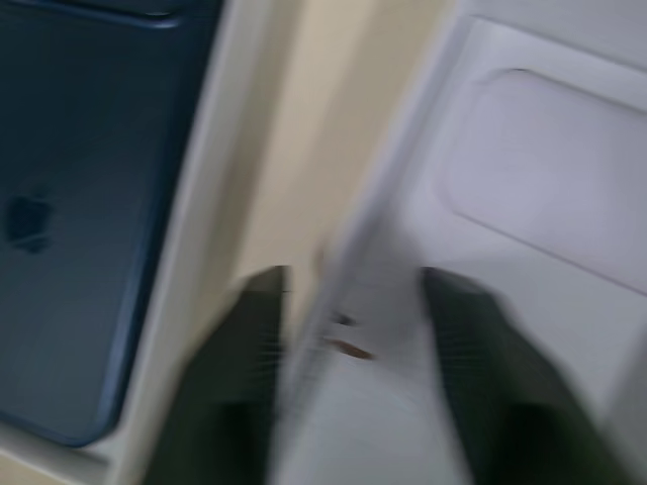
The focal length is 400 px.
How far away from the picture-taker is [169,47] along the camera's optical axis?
10.5 centimetres

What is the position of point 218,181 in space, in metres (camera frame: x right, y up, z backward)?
(-0.028, 0.017, -0.111)

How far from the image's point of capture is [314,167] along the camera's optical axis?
109mm

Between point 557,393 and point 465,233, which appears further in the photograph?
point 465,233

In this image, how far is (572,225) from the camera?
98 mm

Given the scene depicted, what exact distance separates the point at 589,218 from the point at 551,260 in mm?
13

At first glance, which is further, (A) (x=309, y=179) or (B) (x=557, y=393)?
(A) (x=309, y=179)

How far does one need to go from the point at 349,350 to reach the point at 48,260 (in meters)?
0.09

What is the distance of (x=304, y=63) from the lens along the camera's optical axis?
0.358 feet

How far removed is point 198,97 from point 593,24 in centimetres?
10.0

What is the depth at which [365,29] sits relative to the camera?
106mm

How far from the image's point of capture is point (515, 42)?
0.10m

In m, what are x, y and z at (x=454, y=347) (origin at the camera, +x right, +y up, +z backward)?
(0.026, -0.020, -0.076)

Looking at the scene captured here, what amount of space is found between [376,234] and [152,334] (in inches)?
2.54

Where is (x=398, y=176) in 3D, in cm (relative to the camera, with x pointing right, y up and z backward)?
(2.1, 1.7, -10.4)

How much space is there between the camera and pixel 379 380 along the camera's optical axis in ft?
0.31

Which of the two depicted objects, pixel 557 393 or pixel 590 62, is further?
pixel 590 62

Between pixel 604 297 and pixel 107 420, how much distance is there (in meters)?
0.13

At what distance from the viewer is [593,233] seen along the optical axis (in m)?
0.10

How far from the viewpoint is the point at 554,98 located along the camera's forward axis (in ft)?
0.32

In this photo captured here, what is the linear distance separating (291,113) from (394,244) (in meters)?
0.05
